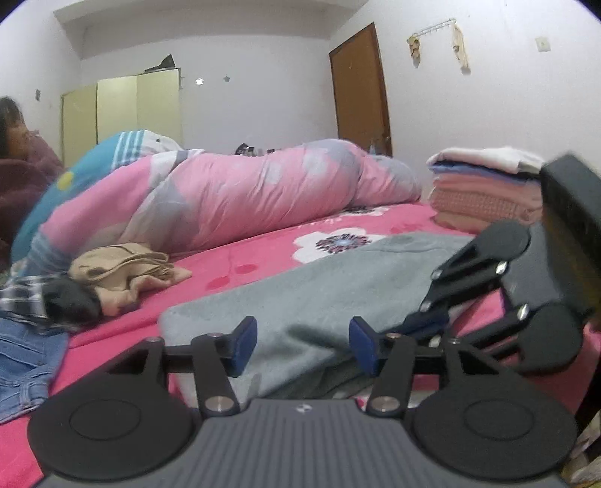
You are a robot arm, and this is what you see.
Query: If I'm looking through this camera, how far away is the grey garment at (338, 285)?
Result: 346 mm.
Query: i need the depth for the pink flowered bedsheet at (244, 266)
Result: 537 mm.
Query: The rolled pink quilt at (262, 195) and the beige garment at (124, 270): which one is nearer to the camera?
Result: The beige garment.
Query: I want to know how far pixel (128, 96) is from the camera.
Result: 1620 mm.
Query: Estimate the true distance between the beige garment at (124, 270) and pixel (128, 96).
Result: 2052 mm.
